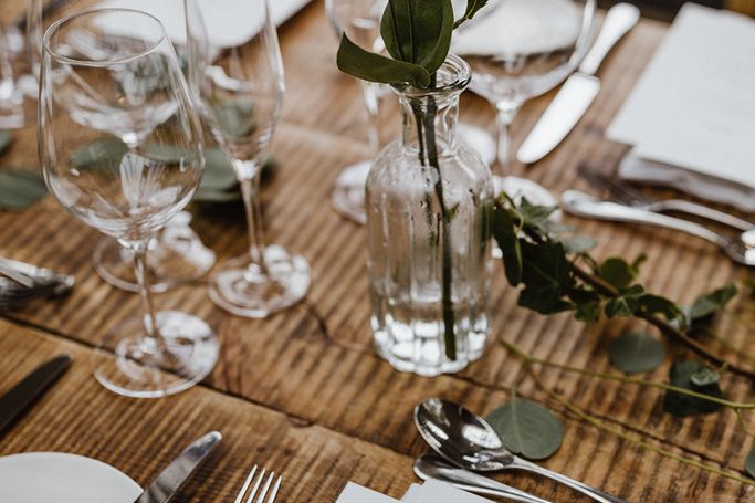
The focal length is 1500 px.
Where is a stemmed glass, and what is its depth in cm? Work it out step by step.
Pixel: (128, 185)
Endpoints: (98, 12), (165, 394)
Apparent span = sqrt((165 - 98)^2 + (394 - 12)^2) = 388 px
Actual span ≈ 19.0 cm
Distance = focal length * actual span / apparent span = 1500 * 19.0 / 388 = 73.5 cm
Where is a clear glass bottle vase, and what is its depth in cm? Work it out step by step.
Pixel: (430, 234)
Endpoints: (428, 374), (450, 55)
Apparent span = sqrt((450 - 428)^2 + (374 - 55)^2) = 320 px
Actual span ≈ 16.1 cm
Distance = focal length * actual span / apparent span = 1500 * 16.1 / 320 = 75.5 cm
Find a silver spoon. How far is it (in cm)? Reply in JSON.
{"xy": [495, 458], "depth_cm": 73.7}
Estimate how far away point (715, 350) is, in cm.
80.7
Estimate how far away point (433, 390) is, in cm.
78.7
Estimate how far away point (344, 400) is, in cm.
78.2
